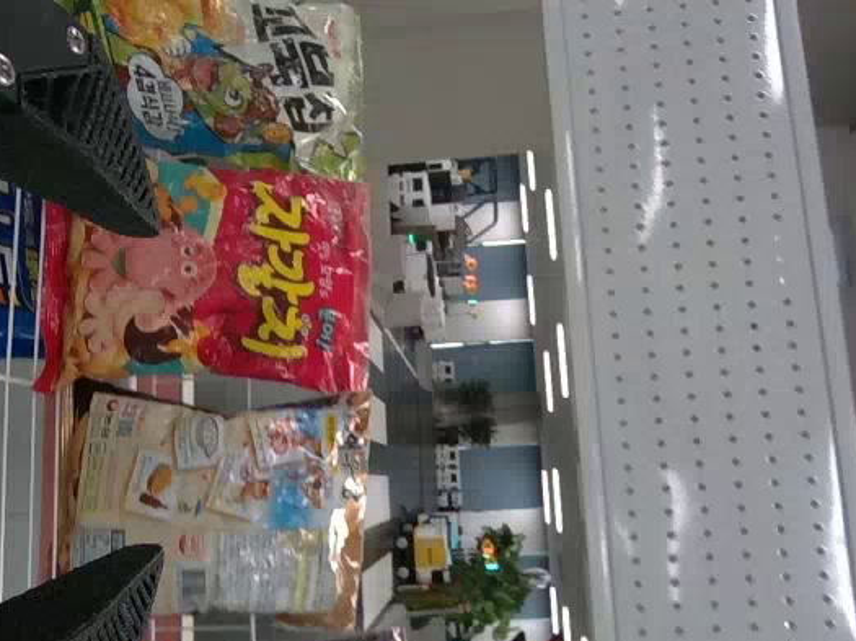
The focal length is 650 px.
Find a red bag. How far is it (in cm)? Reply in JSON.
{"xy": [248, 286], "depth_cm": 44.1}
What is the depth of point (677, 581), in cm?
43.7
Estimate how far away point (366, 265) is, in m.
0.49
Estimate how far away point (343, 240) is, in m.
0.48
